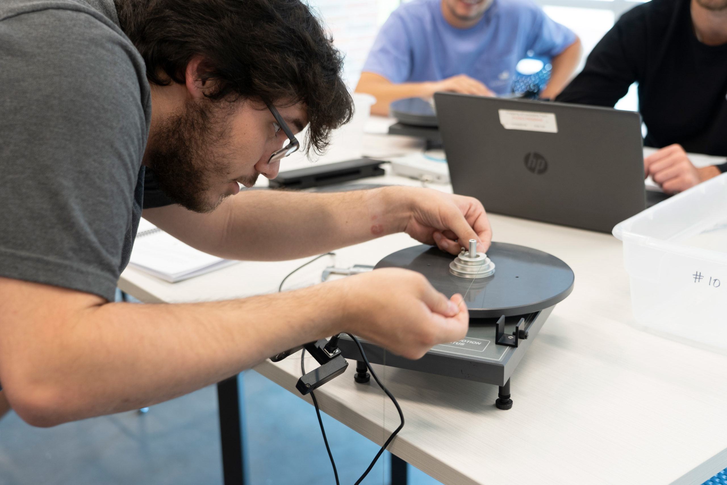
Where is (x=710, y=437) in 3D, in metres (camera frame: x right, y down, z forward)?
(0.39, 0.22, 0.67)

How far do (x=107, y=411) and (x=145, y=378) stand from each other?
2.2 inches

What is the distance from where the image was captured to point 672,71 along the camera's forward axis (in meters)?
1.86

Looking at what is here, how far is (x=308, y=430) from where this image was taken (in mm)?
1927

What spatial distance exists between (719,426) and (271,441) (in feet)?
4.73

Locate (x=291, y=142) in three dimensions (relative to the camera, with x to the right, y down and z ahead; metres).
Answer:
(-0.10, -0.14, 0.85)

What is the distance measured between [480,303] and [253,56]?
43 cm

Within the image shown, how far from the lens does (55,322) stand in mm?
555

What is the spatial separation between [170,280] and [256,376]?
1.21 m

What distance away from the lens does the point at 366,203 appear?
3.58 ft

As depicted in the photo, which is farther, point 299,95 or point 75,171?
point 299,95

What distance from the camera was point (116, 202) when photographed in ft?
1.97

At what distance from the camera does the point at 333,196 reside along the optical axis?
112 centimetres

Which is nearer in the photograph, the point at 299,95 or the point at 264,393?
the point at 299,95

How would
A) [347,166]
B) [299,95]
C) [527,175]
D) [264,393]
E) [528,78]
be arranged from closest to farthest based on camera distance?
[299,95] → [527,175] → [347,166] → [264,393] → [528,78]

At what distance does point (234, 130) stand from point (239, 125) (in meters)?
0.01

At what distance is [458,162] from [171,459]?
121cm

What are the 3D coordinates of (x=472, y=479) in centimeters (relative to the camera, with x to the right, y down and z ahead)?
(11, 24, 61)

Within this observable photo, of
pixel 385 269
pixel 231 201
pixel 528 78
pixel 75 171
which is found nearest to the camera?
pixel 75 171

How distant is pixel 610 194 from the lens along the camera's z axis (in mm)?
1209

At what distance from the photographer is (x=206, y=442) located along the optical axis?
6.11 feet

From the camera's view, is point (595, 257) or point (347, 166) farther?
point (347, 166)

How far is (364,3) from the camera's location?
4.59m
